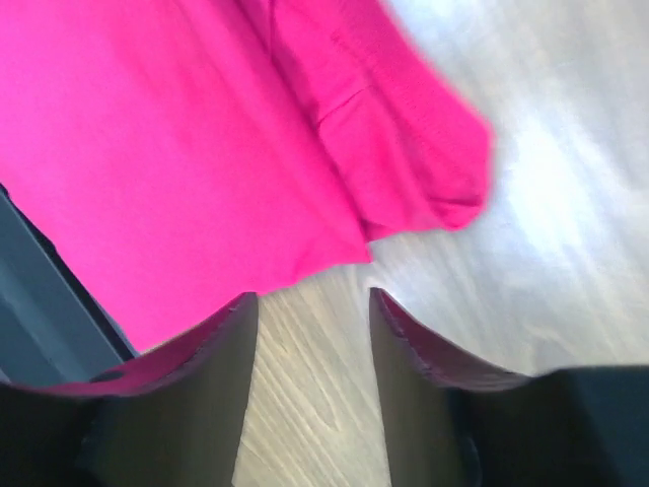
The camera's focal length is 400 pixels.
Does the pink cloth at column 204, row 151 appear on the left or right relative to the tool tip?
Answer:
The pink cloth at column 204, row 151? left.
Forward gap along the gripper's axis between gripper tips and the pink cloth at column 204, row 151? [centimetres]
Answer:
It's 8.3 centimetres.
